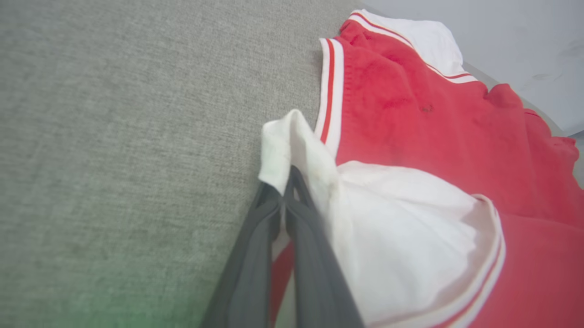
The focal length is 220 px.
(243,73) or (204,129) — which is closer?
(204,129)

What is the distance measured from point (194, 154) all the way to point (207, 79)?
0.045m

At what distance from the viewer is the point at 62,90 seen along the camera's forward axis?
90 millimetres

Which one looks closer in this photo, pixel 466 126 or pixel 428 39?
pixel 466 126

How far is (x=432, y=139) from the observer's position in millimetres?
167

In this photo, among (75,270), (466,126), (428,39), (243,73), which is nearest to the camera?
(75,270)

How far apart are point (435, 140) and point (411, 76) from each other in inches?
2.31

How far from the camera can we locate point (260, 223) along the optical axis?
0.238 feet

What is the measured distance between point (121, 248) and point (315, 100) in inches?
4.73

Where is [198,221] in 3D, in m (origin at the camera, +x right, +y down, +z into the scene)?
(-0.036, 0.026, 0.088)

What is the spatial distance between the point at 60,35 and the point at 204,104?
75mm

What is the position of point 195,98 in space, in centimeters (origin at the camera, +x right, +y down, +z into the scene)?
(-4.7, -2.9, 11.1)

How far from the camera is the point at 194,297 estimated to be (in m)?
0.077

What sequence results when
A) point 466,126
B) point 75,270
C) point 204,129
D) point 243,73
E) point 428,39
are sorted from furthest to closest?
point 428,39
point 466,126
point 243,73
point 204,129
point 75,270

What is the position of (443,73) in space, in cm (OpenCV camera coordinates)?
(16.1, -8.7, 23.1)

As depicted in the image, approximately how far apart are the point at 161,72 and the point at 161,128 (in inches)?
1.32

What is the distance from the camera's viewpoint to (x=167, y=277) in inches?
3.01

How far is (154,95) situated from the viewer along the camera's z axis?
0.341 feet

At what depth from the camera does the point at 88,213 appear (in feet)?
0.248

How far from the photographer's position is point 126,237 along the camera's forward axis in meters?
0.077

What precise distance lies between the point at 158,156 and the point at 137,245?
3.5cm

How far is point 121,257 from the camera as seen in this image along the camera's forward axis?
0.074 metres
